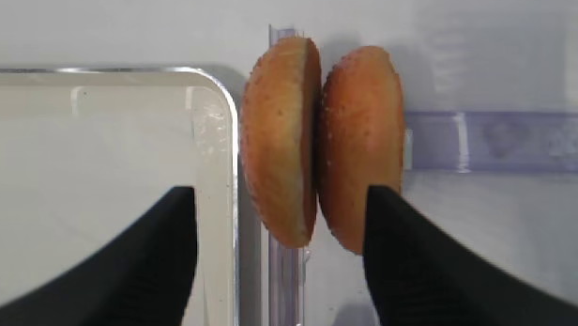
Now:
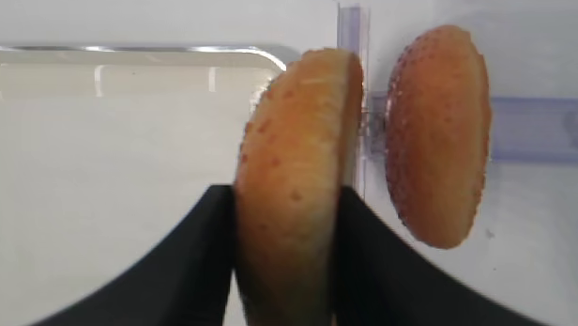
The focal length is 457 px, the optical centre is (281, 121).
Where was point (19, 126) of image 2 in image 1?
out of view
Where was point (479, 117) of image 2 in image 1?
[393, 130]
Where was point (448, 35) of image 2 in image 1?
[368, 54]
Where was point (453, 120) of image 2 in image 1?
[371, 133]
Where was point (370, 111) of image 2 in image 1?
hidden
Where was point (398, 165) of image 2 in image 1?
[326, 177]
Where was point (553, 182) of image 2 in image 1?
[477, 190]
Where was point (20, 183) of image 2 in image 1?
out of view
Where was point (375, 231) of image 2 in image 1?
on the gripper
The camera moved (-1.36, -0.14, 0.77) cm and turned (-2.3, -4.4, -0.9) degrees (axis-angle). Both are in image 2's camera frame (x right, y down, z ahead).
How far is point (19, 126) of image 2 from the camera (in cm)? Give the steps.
Match in image 1: out of view, so can't triangulate
Depth ≈ 30.8 cm
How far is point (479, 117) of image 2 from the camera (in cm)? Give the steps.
Match in image 1: (393, 130)
Lens distortion: small
With the camera's turn undone = (393, 130) rotated by (2.3, 4.4, 0.9) degrees = (431, 114)
Parallax in x = 431 - 479 = -48 px
Pixels from centre = 431 - 281 = 150 px
Depth = (focal length × move right - pixels from centre × move ahead) / parallax = (457 × (-1.36) - 150 × 0.77) / (-48) = (-621.52 - 115.5) / (-48) = -737.02 / (-48) = 15.4 cm
